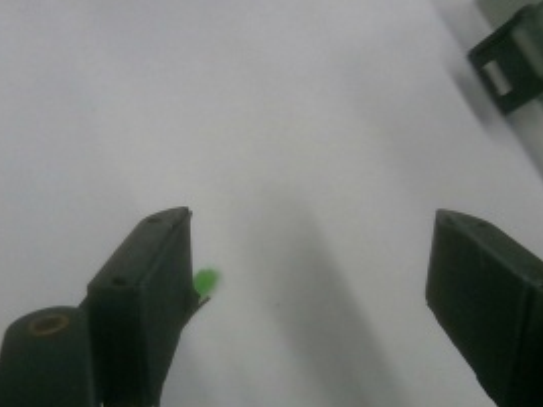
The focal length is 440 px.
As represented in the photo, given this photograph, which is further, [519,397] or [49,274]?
[49,274]

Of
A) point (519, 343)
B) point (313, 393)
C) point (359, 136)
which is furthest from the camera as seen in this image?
point (359, 136)

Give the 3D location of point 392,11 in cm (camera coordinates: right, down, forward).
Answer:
(4.7, -7.6, 17.3)

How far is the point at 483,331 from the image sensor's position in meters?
0.077

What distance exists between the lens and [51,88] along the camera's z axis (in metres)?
0.161

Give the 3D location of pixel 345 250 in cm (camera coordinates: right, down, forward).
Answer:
(2.5, 1.6, 15.0)

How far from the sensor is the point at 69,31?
0.167 metres

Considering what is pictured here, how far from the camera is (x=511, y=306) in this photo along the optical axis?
70 millimetres

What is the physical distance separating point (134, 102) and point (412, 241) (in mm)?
111

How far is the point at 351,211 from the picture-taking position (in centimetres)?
15.3

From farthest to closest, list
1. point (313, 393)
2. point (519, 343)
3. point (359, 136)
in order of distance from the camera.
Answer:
point (359, 136)
point (313, 393)
point (519, 343)

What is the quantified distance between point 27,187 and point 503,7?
0.180 m

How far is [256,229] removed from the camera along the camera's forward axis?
0.495ft

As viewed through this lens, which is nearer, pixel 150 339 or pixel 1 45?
pixel 150 339

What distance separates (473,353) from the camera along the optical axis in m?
0.081

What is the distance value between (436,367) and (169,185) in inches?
4.25

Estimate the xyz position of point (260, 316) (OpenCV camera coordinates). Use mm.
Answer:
(-4, 37, 144)

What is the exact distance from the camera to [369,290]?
14.7cm

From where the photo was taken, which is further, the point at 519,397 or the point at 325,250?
the point at 325,250

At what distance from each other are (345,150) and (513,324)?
98mm

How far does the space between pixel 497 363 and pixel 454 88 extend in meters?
0.120

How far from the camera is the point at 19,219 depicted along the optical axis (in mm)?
150

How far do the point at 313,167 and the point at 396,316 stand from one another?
0.058 metres
